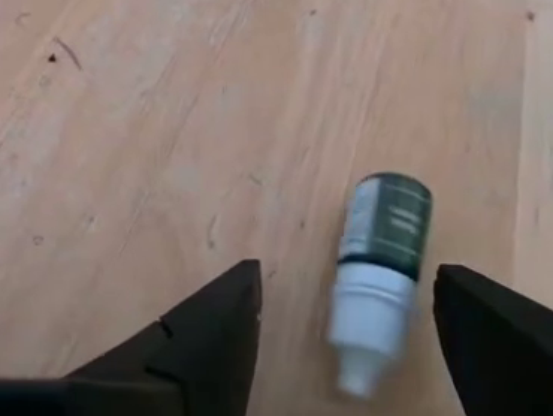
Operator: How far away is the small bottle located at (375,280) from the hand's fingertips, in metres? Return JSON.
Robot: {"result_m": 0.012}
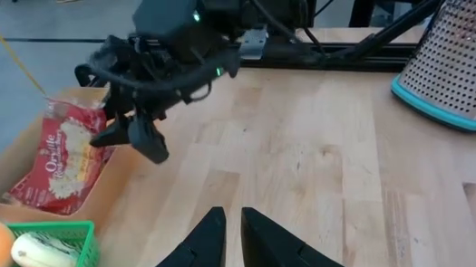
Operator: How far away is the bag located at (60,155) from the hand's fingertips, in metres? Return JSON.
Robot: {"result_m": 0.365}
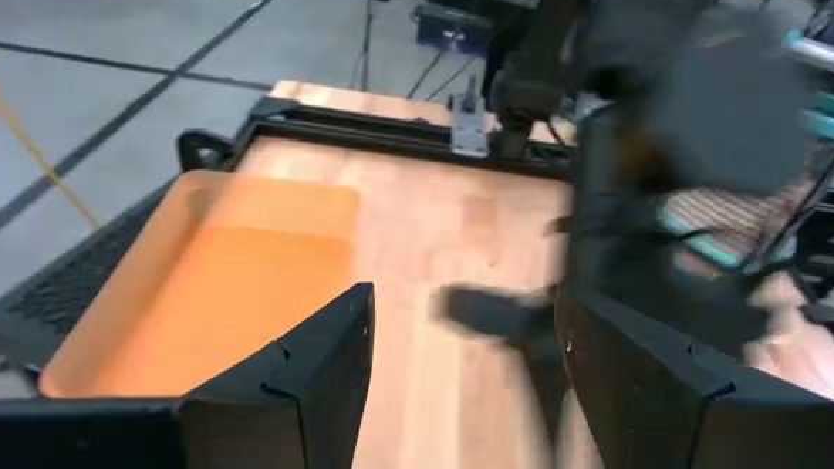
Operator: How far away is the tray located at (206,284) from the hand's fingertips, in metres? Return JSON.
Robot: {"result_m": 0.407}
